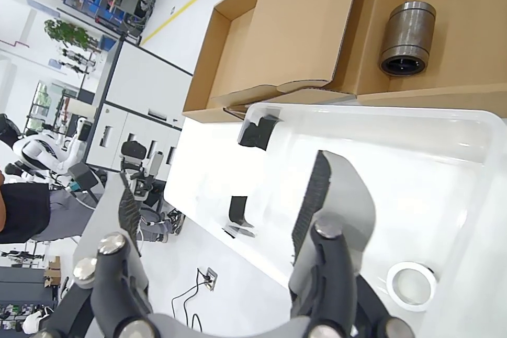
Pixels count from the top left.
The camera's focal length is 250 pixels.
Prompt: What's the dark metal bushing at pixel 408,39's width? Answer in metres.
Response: 0.054 meters

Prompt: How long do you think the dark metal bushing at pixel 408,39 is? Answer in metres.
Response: 0.088 meters

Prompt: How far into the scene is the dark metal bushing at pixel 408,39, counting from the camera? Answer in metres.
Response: 0.277 meters

